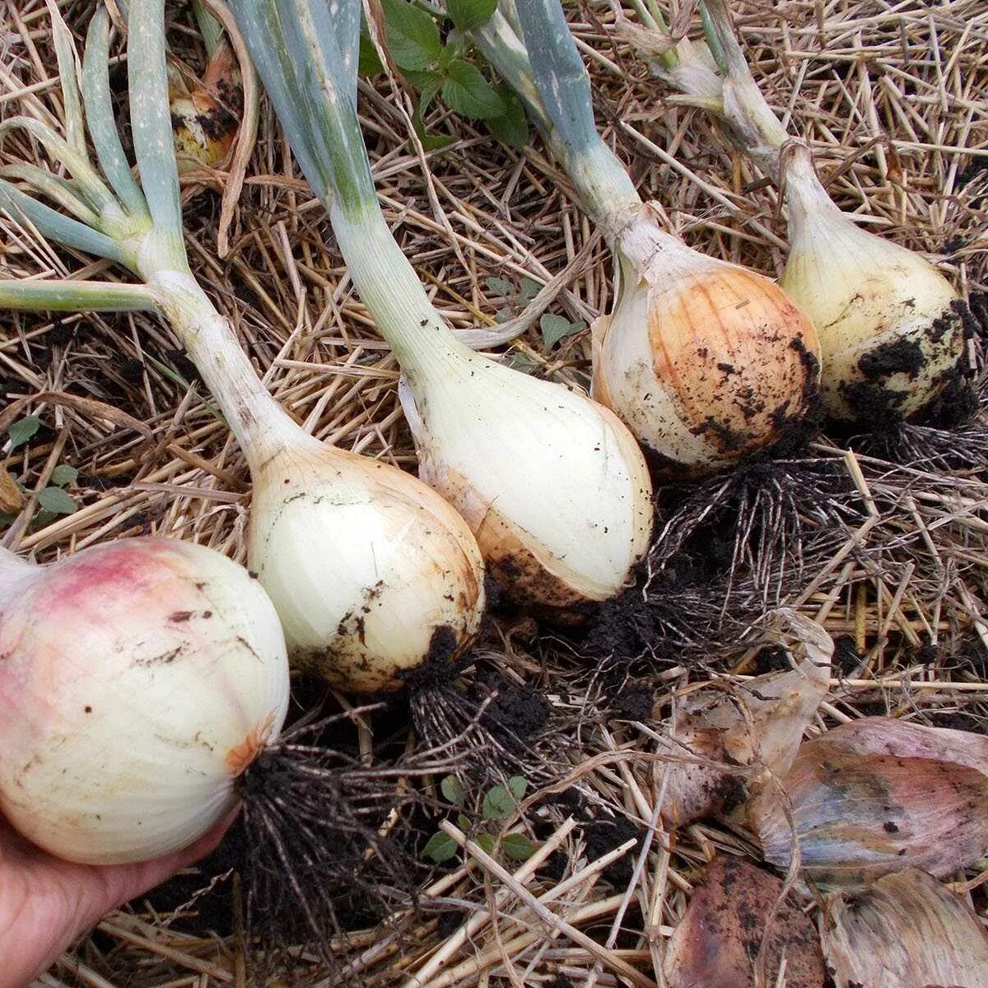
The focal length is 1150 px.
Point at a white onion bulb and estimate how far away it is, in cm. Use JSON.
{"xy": [337, 527], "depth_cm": 36.1}
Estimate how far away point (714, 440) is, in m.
0.41
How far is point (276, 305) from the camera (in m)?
0.48
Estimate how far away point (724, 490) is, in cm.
42.0
